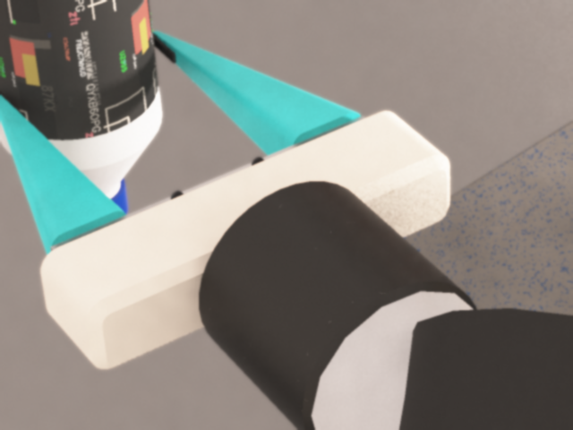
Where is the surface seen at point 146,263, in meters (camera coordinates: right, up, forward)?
(-0.048, -0.017, 0.770)

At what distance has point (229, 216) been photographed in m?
0.788

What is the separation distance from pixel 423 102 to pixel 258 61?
0.572 feet

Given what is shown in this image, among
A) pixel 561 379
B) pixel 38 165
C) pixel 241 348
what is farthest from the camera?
pixel 38 165

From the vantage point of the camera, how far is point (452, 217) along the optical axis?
118.4 centimetres

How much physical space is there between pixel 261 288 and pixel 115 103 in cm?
16.2

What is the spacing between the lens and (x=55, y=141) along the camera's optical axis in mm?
882

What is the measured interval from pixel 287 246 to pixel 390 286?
0.138ft

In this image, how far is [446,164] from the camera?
0.813 metres

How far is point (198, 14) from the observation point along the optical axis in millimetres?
2283

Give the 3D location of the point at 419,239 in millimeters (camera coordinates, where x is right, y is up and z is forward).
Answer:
(70, -13, 1182)

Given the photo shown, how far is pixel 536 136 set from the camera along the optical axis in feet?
7.156

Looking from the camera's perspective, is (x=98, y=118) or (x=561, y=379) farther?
(x=98, y=118)

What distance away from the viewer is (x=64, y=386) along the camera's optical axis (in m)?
2.156

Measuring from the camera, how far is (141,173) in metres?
2.227

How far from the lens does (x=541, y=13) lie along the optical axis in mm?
2228

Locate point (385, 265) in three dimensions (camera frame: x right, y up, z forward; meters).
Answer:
(0.032, -0.016, 0.731)

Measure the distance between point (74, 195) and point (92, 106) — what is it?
0.072m

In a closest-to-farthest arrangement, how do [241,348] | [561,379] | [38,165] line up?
1. [561,379]
2. [241,348]
3. [38,165]

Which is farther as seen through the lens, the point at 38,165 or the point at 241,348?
the point at 38,165

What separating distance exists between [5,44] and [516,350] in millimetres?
284

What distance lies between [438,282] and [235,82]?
169 mm
